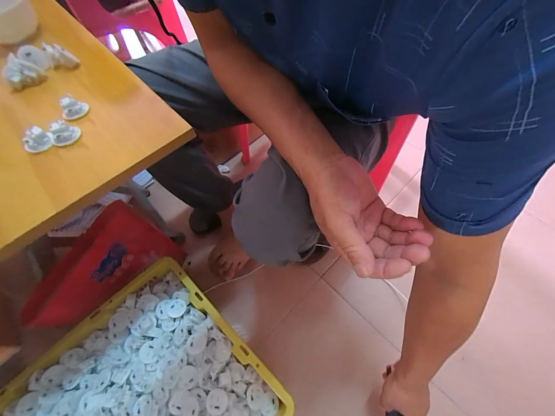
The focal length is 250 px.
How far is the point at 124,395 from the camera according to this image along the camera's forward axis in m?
0.392

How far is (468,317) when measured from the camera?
0.926ft

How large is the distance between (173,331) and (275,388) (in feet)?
0.661

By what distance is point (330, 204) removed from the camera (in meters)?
0.233

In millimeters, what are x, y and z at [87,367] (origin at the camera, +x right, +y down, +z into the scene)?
(-329, 277, 432)

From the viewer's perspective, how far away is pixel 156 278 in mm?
496

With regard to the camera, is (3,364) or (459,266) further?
(3,364)

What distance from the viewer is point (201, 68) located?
45.3cm

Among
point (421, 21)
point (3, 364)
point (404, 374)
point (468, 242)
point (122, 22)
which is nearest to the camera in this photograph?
point (421, 21)

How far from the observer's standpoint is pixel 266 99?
0.297m

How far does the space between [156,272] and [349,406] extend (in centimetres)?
52.6

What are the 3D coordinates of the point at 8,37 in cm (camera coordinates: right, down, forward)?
(-43.7, -27.8, 40.3)

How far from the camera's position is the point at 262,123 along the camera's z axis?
0.311 meters

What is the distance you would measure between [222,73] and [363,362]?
0.682 metres

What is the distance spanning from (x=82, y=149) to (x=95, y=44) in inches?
8.62

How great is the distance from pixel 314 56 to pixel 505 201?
0.708 ft

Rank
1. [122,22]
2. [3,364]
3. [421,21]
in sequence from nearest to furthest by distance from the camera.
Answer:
[421,21], [3,364], [122,22]

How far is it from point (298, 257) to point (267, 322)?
1.424ft

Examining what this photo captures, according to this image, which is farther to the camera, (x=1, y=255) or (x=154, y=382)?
(x=154, y=382)

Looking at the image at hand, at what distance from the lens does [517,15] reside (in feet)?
0.410

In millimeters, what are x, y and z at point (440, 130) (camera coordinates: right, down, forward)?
(133, -63, 202)

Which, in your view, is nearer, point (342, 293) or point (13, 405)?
point (13, 405)

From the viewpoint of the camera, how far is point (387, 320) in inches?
25.00
